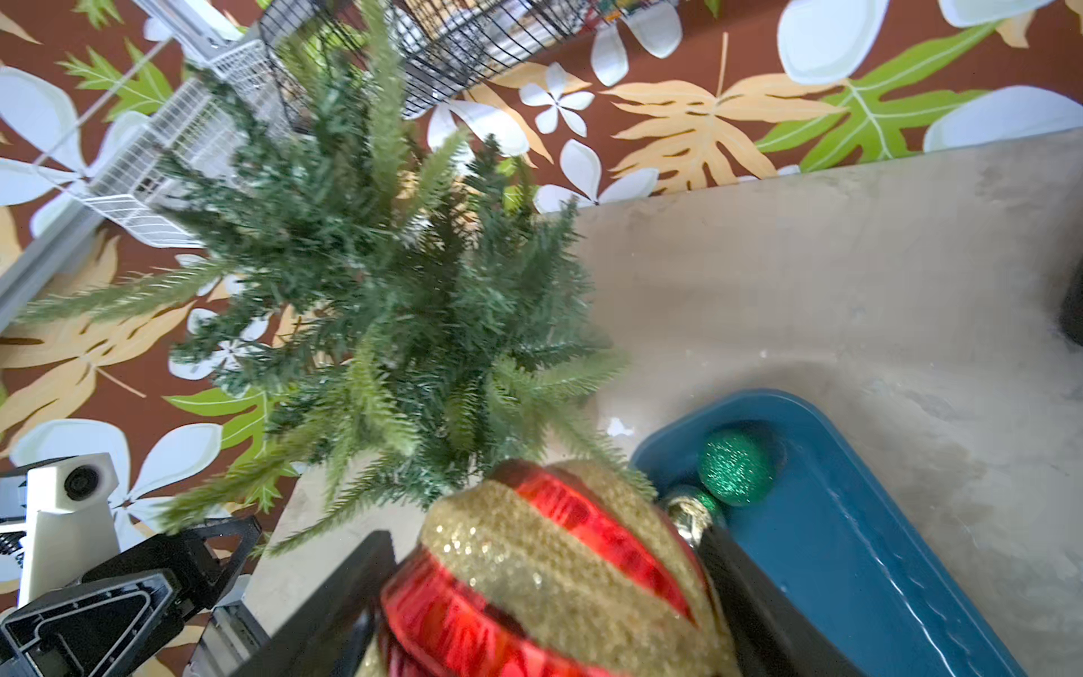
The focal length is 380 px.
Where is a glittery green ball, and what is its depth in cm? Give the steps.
Position in the image: (735, 461)
Edges: (720, 500), (751, 438)
Span in pixels = sqrt((751 - 720)^2 + (500 - 438)^2) = 69 px
Physical span: about 5.3 cm
Distance from the camera = focal length * physical span / span in pixels = 380 * 5.3 / 69 = 29.2 cm
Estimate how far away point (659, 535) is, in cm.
7.4
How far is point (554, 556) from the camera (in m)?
0.067
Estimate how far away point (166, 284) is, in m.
0.226
